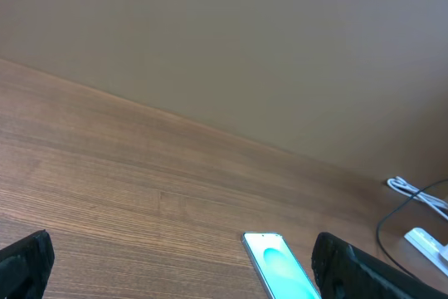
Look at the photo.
Q1. How far to go forward till I'm level with the phone at 287,283, in centimeters?
A1. 14.9 cm

Q2. How far apart sideways are the gripper tips and the phone at 287,283, and in what direction, in centimeters?
A2. 12.2 cm right

Q3. How much up-down offset separates the phone at 287,283 from the TCP's approach line in the tool frame, in centimeters?
A3. 21.5 cm down

